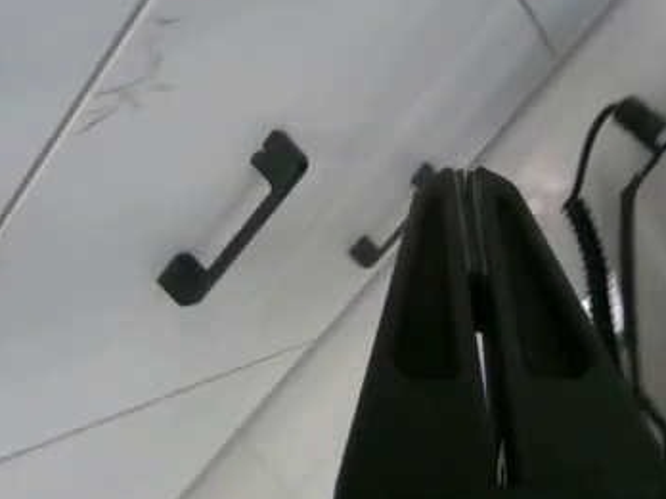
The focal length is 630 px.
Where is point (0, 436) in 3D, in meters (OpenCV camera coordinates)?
(-0.141, 0.081, 0.293)

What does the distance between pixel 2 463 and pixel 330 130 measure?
0.701ft

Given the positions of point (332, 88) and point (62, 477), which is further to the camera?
point (62, 477)

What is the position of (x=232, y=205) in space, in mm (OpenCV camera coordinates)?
(-44, -20, 288)

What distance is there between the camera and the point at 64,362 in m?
0.283

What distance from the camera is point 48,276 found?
9.42 inches

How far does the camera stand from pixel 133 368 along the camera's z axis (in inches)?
13.04

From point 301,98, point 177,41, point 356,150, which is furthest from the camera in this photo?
point 356,150

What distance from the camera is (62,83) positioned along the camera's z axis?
0.614 ft

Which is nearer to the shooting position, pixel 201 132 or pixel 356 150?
pixel 201 132

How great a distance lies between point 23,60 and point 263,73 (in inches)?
3.37

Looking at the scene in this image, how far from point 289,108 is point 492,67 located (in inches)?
6.85

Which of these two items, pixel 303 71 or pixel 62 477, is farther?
pixel 62 477

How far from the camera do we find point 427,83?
1.103 ft

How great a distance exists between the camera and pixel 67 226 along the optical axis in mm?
229

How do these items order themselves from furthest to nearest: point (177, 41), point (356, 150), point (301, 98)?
point (356, 150) → point (301, 98) → point (177, 41)

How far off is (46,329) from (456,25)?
0.232 metres

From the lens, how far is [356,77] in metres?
0.283

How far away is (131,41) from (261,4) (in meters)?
0.046

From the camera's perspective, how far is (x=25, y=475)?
333mm

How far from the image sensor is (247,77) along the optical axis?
0.770 feet

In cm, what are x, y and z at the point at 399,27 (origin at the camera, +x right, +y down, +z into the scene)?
(3.0, -10.0, 27.7)

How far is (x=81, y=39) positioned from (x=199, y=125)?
60mm
